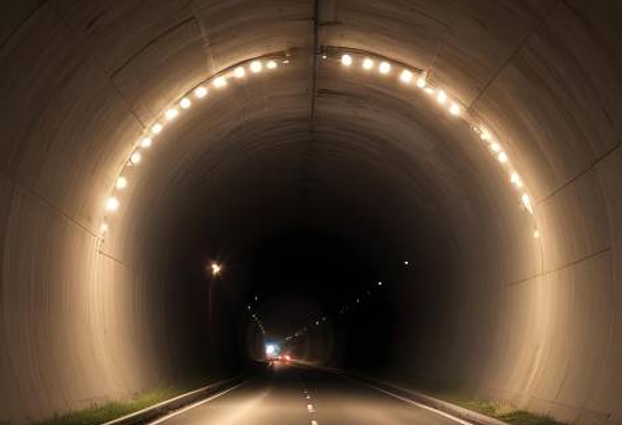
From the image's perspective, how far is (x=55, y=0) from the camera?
10434 mm

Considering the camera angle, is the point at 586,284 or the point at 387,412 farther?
the point at 387,412

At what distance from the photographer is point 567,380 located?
15.2 m

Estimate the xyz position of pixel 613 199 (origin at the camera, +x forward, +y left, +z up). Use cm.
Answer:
(1287, -454, 18)

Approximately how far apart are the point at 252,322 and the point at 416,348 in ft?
133

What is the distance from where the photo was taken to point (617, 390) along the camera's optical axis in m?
12.5

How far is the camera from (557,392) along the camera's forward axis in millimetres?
15655

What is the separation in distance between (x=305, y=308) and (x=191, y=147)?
53.9 metres

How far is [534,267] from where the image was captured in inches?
734

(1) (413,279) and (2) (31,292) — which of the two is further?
(1) (413,279)

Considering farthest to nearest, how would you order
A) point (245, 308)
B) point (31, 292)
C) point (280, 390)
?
point (245, 308) → point (280, 390) → point (31, 292)

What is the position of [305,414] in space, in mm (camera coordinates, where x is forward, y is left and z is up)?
(18804, 120, -4560)

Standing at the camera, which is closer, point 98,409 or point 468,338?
point 98,409

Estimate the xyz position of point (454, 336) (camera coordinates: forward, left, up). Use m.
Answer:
(27.61, -4.68, -4.05)

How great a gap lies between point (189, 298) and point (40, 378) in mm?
18804

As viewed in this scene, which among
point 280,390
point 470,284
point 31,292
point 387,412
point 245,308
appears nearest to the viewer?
point 31,292

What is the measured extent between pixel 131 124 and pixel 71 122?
2.88 m

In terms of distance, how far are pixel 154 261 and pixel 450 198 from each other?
29.5 feet

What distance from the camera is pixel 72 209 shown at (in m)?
16.1

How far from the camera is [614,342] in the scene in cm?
1321

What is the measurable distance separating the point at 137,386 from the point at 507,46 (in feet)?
44.8

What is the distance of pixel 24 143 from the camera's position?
40.5 ft

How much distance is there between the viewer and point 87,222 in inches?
686
